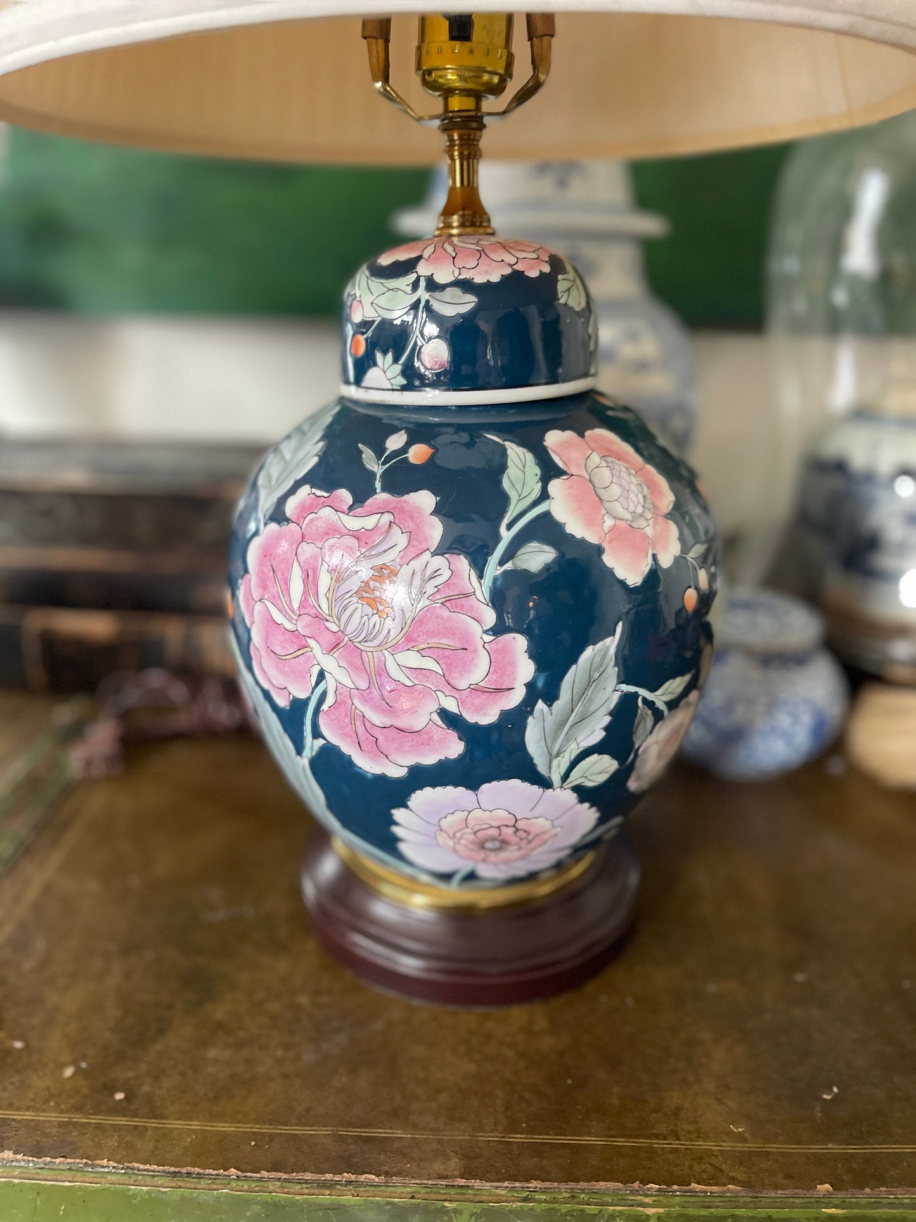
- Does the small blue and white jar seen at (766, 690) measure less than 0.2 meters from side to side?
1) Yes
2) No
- 1) Yes
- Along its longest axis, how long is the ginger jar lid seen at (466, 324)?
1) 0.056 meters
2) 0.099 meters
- 2) 0.099 meters
